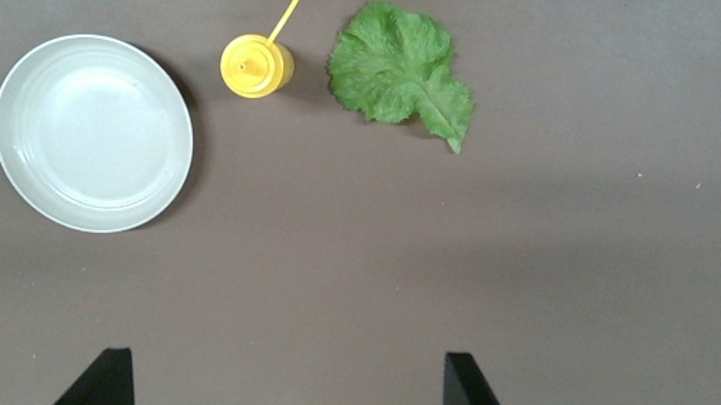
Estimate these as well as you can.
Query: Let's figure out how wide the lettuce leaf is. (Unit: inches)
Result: 5.7
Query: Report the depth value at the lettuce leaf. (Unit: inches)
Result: 20.5
